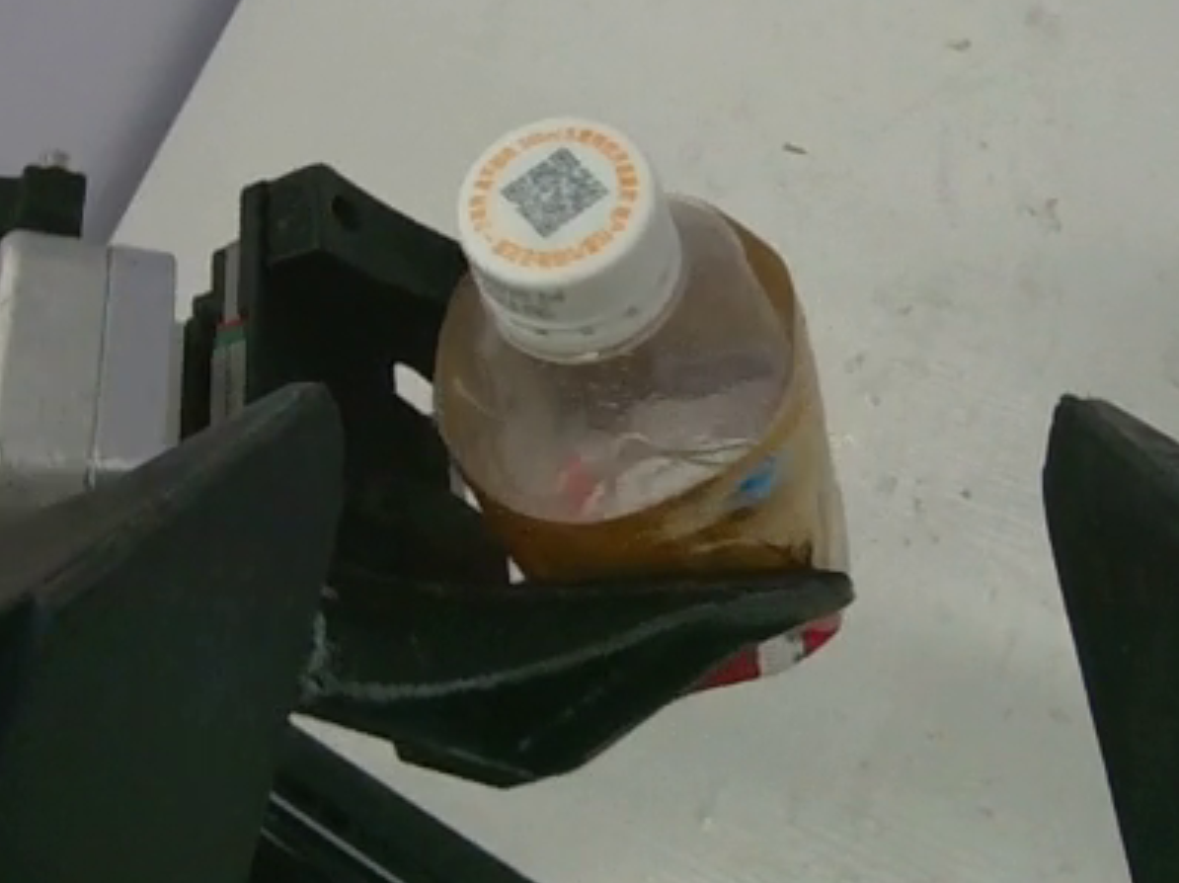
object width the bottle @ (632, 425): 0.062 m.
the bottle @ (632, 425) distance from the white cap @ (570, 232): 0.042 m.
closer: the bottle @ (632, 425) or the white cap: The white cap.
gripper opening for the white cap: 0.028 m.
